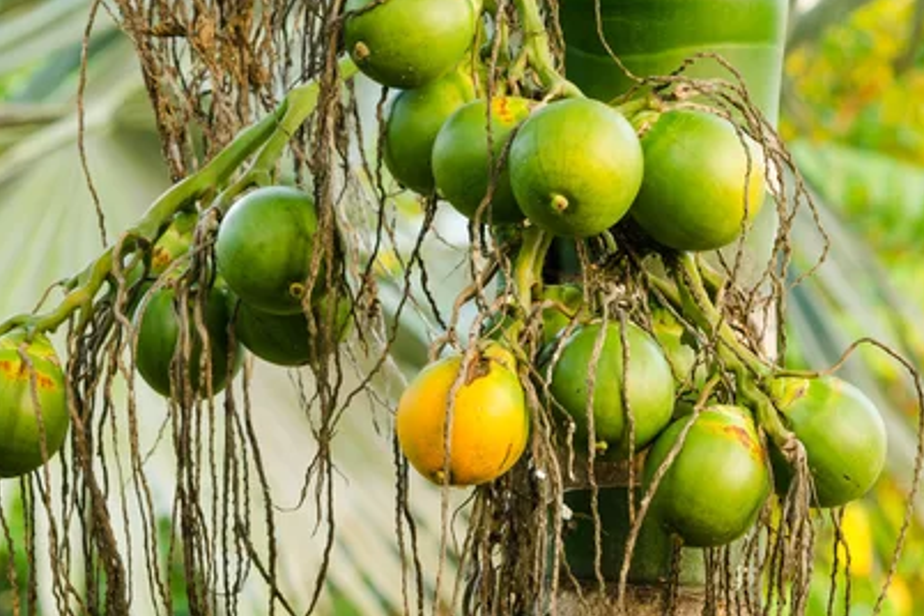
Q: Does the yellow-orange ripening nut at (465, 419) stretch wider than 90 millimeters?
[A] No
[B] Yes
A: [A]
